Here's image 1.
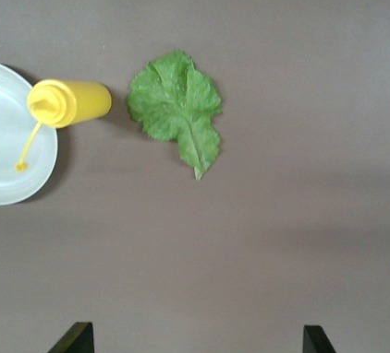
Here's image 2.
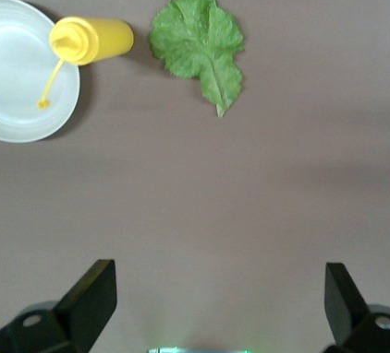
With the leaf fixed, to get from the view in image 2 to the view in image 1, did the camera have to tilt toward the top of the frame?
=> yes
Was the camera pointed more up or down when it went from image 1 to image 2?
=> down
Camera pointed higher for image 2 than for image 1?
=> no
